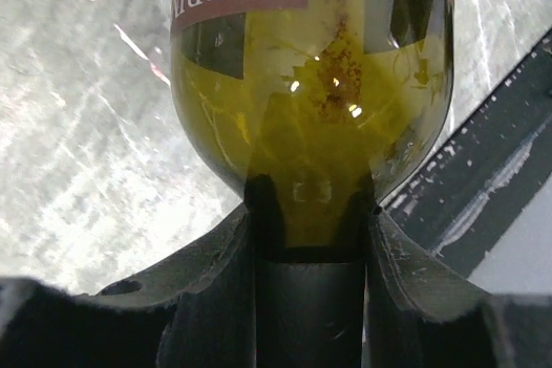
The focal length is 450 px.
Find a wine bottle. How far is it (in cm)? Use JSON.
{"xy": [310, 30], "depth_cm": 9.7}
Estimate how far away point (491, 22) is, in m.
0.375
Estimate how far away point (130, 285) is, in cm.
7.6
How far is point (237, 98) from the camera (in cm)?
10.2
